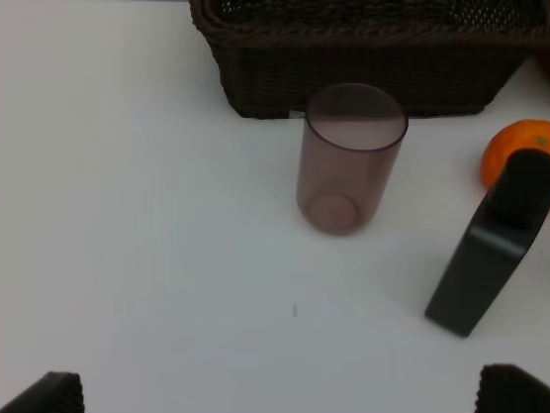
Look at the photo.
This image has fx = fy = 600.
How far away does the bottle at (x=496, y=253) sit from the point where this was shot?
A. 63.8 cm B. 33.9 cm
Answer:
B
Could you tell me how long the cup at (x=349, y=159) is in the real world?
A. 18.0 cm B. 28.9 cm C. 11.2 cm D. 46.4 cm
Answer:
C
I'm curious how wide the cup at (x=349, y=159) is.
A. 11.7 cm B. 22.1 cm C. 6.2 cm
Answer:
C
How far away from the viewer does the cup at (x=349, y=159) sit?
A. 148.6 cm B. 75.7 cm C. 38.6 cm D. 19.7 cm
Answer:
C
